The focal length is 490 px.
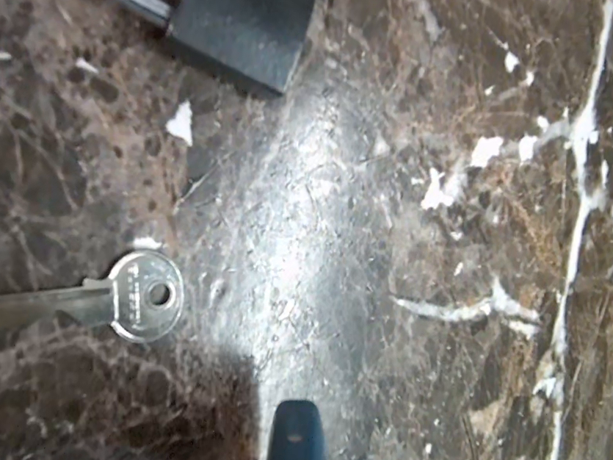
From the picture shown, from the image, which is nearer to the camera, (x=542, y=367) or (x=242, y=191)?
(x=242, y=191)

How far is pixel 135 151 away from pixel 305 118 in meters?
0.043

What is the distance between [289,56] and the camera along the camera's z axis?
0.362ft

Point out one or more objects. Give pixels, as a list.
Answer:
- blue padlock [296, 458]

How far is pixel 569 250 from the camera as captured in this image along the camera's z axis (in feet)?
0.624

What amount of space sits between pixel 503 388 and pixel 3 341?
0.519 ft

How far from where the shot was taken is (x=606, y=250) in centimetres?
20.3

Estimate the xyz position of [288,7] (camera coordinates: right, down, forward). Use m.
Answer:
(-0.004, -0.045, 0.108)

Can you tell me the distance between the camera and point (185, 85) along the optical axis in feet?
0.363

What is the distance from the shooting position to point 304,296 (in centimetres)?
13.1

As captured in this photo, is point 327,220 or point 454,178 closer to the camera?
point 327,220

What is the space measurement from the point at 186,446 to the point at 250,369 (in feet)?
0.075

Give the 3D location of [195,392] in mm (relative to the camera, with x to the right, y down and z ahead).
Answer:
(-27, 37, 117)

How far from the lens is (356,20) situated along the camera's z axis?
0.132m

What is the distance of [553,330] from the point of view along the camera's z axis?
18.9 centimetres

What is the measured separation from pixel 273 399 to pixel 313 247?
0.128ft

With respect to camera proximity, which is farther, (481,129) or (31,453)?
(481,129)

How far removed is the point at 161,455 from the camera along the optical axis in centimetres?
11.4
